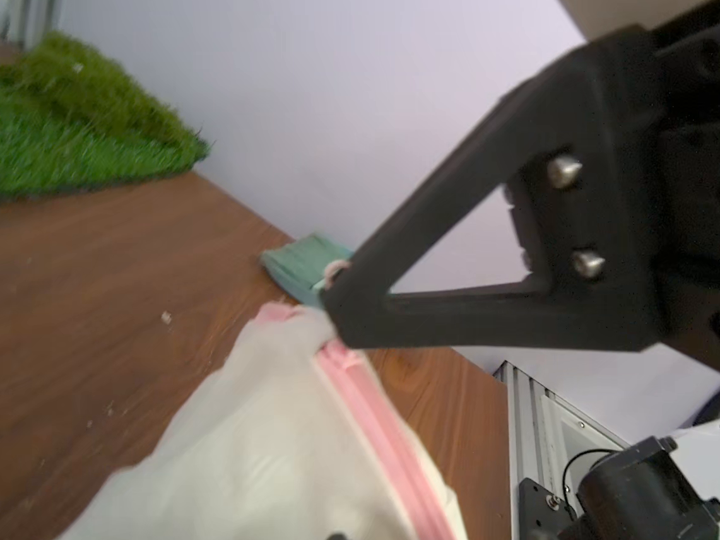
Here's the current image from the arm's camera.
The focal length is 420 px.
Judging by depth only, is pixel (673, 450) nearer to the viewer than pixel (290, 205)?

Yes.

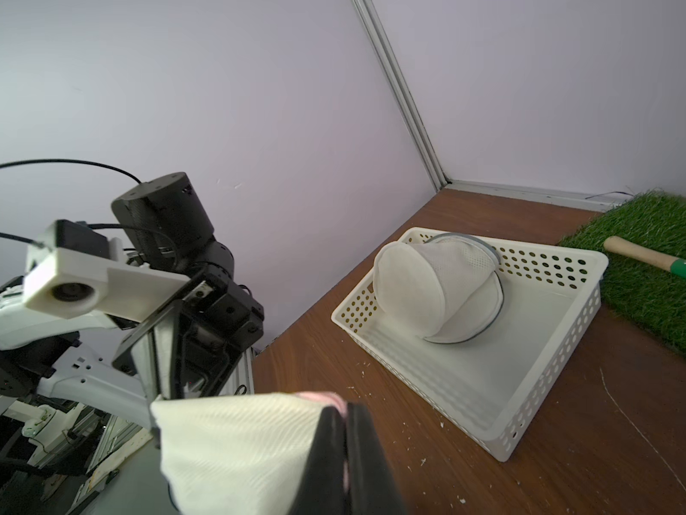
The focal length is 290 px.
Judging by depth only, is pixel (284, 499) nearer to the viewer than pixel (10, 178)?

Yes.

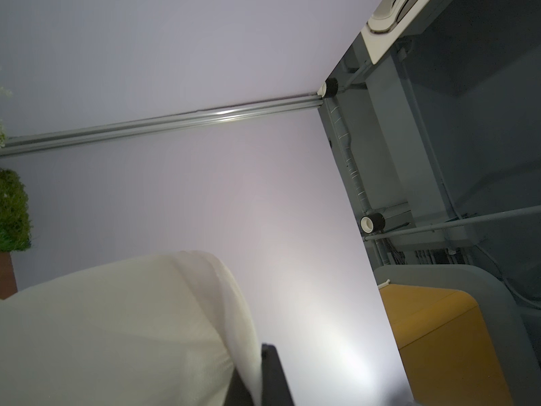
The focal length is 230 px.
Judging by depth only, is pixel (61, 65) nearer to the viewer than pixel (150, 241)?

Yes.

